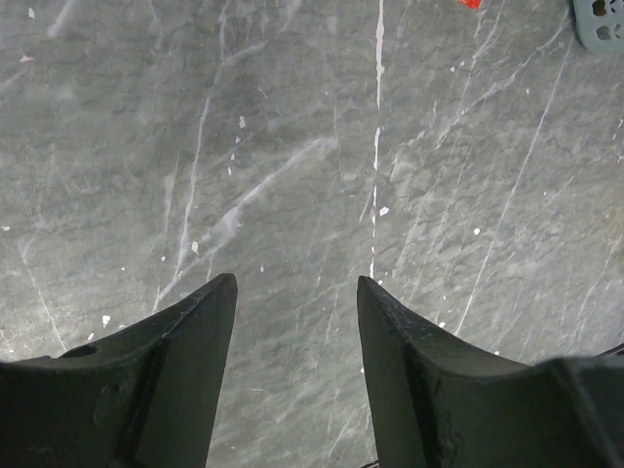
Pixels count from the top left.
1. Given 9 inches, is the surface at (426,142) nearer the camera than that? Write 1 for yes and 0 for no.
0
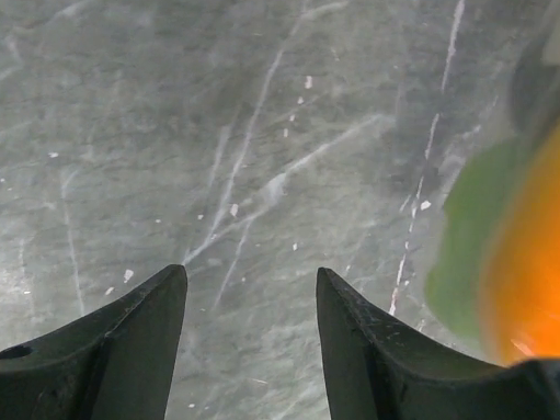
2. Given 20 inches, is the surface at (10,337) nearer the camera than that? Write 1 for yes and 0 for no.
1
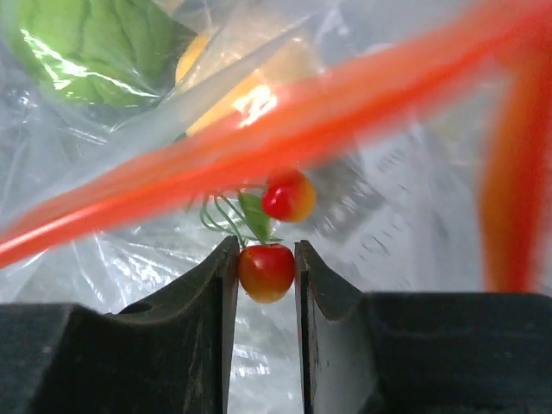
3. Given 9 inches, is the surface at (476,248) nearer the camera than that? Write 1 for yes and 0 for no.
1
